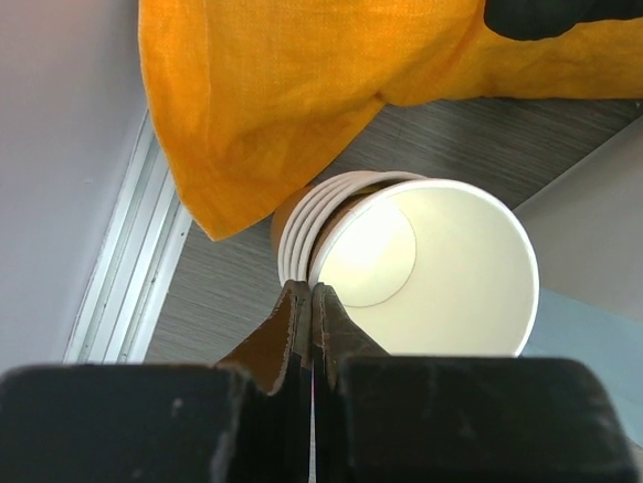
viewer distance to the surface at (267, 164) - 30.9 centimeters
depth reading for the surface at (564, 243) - 21.5 centimeters
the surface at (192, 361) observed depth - 32.7 centimeters
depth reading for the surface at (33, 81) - 21.9 centimeters
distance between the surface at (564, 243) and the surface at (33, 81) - 28.1 centimeters
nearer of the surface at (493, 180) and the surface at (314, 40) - the surface at (314, 40)
